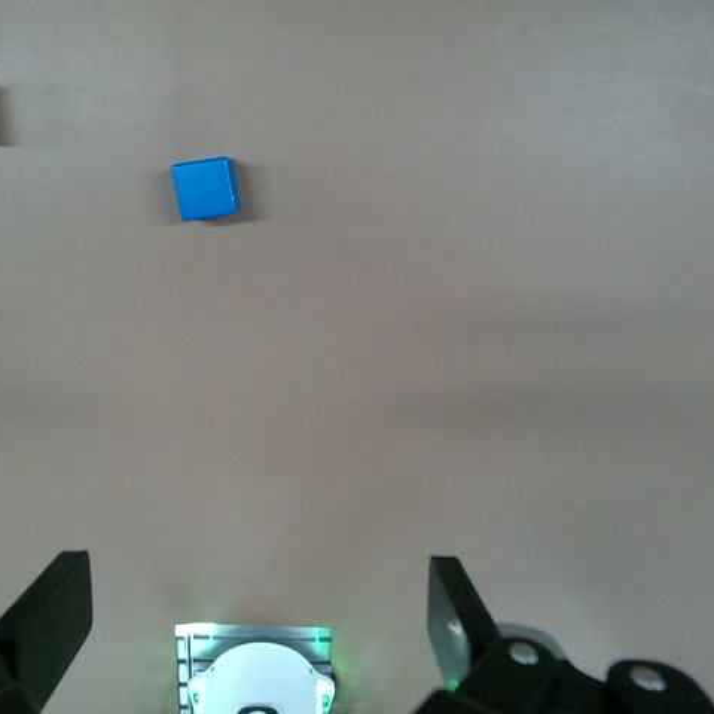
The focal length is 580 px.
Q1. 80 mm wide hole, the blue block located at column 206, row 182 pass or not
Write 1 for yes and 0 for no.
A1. 1

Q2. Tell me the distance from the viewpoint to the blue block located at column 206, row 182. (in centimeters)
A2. 50.7

